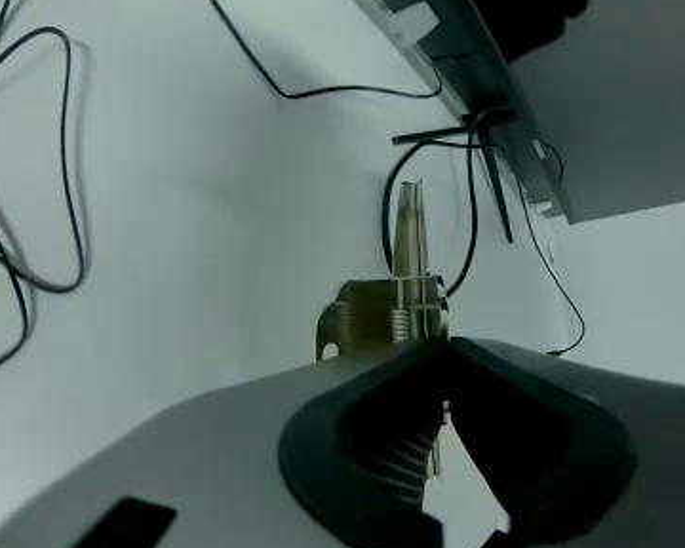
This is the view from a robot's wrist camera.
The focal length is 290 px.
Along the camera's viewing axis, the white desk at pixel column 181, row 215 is 13cm out.
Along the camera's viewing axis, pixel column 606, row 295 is 71cm out.
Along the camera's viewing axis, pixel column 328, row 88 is 19cm out.
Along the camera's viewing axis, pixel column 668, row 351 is 54cm out.
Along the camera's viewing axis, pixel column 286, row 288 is 16cm out.
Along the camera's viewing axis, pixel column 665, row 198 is 29cm out.
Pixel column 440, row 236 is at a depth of 28cm.
